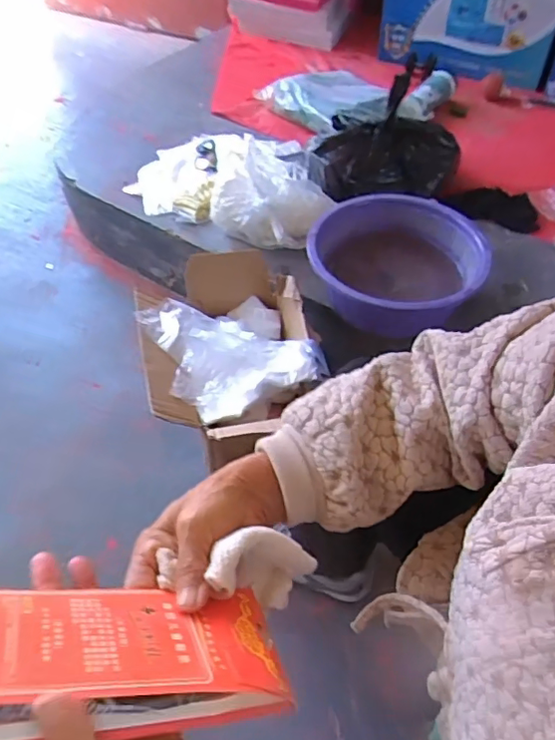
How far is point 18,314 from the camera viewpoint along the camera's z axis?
3.928ft

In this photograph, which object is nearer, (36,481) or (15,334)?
(36,481)

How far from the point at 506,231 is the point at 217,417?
0.76 m

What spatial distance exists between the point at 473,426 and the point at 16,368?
0.98 metres

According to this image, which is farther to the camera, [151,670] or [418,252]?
[418,252]

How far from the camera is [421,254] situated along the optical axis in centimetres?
106.1

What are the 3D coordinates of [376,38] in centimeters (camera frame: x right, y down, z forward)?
(31.8, -106.6, 177.8)

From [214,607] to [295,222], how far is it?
0.84 metres

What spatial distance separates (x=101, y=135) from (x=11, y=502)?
91.1cm

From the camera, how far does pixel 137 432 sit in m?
1.02

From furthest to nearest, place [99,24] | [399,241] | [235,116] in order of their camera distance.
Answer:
[99,24] > [235,116] > [399,241]

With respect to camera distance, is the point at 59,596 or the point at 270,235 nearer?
the point at 59,596

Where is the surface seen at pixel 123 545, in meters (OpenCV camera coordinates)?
(-0.242, 0.274, 0.868)

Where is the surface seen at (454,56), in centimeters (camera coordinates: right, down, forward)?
(53.0, -93.7, 165.2)

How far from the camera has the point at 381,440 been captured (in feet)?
1.38

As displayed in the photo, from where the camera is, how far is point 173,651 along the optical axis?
29.6 centimetres

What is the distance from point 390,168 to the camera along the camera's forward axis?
1137mm

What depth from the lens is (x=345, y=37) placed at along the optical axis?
1.72 metres

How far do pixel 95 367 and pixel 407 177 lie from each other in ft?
2.48

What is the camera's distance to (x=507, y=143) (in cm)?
147.0

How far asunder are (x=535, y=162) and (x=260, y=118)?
0.73 metres

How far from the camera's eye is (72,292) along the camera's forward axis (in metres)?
1.24

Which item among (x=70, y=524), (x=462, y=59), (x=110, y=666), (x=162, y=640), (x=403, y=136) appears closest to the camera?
(x=110, y=666)
